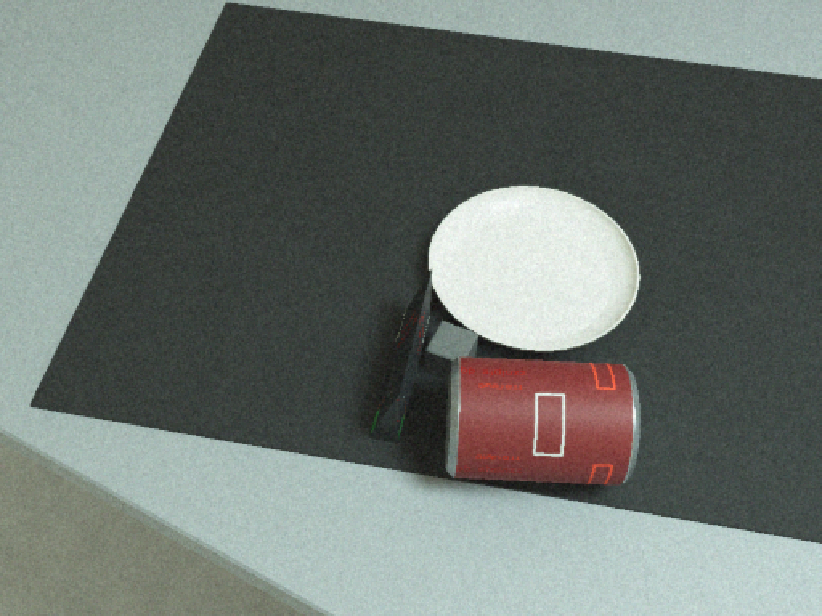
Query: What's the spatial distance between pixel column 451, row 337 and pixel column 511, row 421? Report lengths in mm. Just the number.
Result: 101
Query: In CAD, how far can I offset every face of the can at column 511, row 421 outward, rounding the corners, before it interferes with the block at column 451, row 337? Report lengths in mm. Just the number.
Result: 9
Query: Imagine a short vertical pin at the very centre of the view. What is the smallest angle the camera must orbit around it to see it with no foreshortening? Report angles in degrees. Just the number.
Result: 54
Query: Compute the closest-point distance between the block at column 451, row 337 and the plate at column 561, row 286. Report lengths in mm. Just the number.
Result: 5
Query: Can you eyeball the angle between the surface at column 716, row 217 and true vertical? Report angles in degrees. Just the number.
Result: 90
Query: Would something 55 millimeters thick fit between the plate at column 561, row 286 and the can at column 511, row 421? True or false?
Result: false
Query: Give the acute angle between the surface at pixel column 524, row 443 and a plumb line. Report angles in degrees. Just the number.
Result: 38
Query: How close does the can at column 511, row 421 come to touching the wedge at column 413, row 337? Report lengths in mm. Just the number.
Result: 24
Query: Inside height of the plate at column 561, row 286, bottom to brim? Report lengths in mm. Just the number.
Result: 14
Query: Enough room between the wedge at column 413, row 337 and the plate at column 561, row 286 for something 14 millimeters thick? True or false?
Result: false
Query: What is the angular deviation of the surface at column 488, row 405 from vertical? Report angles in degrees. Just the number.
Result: 72
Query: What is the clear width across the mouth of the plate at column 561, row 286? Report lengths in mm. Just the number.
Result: 149
